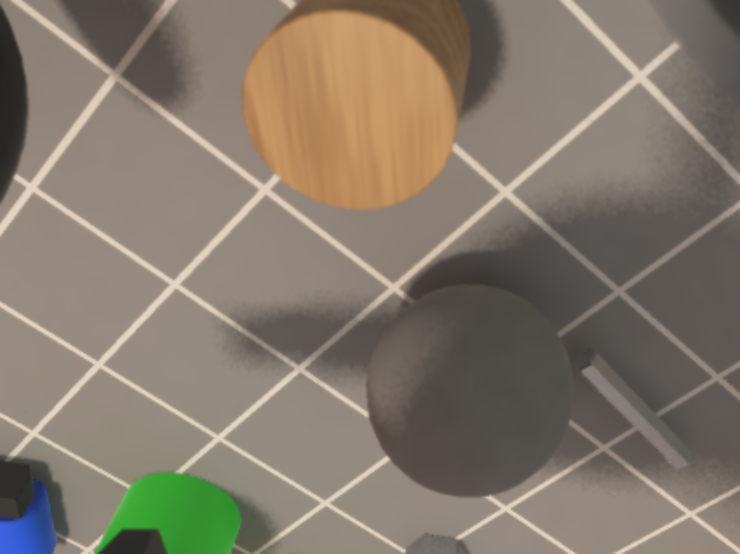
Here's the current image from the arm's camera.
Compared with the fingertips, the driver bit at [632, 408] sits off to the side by 3.5 cm right.
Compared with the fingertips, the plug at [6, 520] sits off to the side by 12.7 cm left.
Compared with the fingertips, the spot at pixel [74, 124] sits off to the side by 8.4 cm left.
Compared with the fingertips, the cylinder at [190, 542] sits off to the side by 7.6 cm left.
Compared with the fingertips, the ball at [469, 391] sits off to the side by 0.3 cm left.
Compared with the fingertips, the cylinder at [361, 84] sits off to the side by 1.9 cm left.
